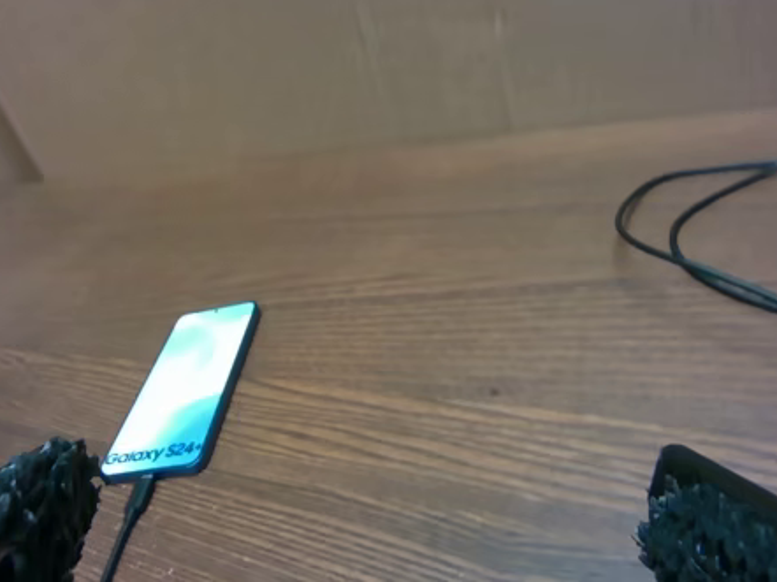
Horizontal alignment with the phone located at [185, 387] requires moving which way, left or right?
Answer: left
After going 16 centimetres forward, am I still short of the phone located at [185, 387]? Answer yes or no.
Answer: yes
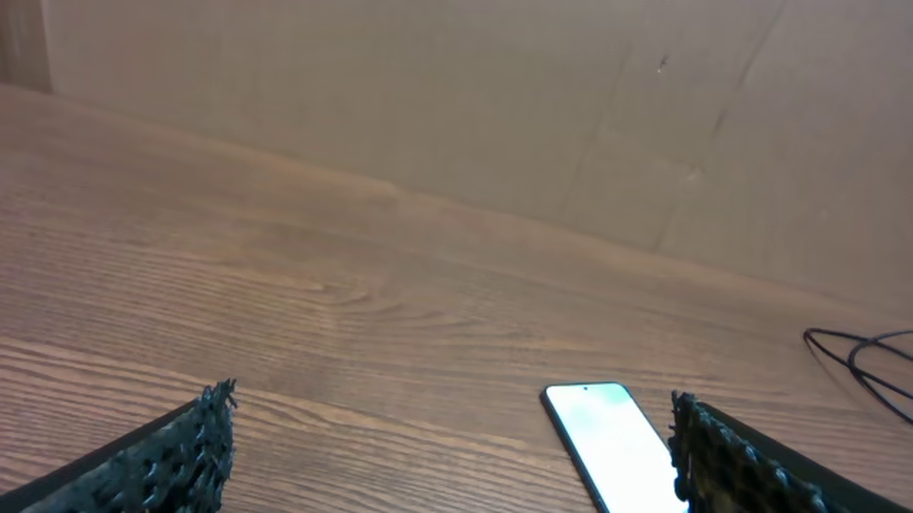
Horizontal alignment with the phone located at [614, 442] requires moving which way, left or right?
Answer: right
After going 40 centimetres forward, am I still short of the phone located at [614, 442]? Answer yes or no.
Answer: no
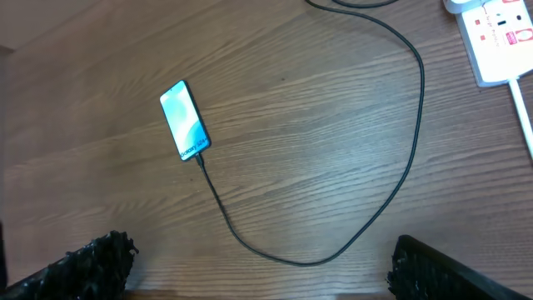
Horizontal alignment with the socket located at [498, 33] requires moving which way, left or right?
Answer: right
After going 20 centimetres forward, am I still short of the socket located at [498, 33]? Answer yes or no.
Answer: yes
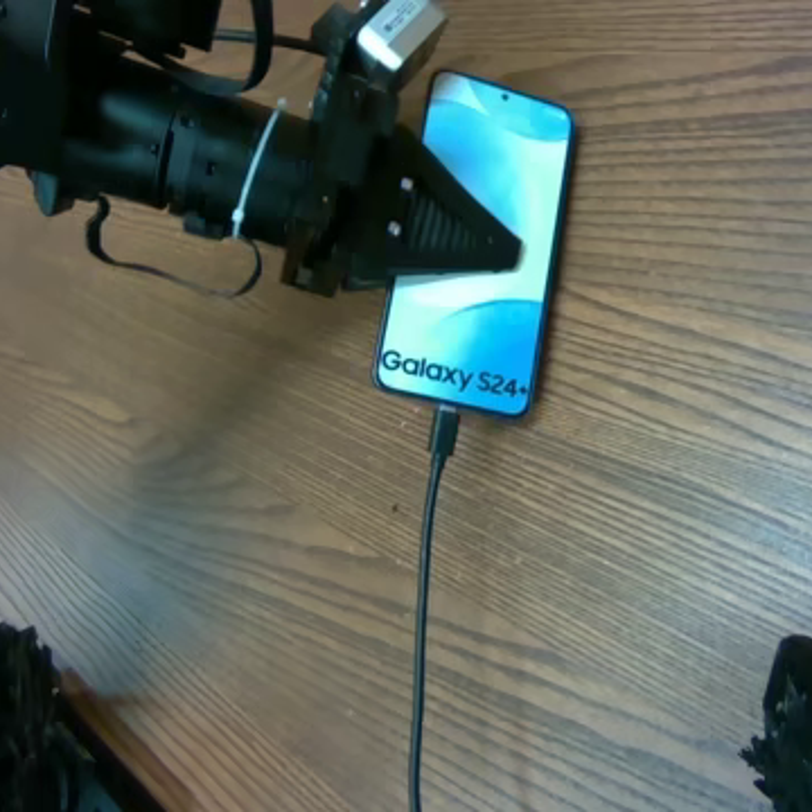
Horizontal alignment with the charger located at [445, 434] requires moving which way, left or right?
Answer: right
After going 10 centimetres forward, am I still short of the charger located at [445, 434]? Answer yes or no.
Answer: yes
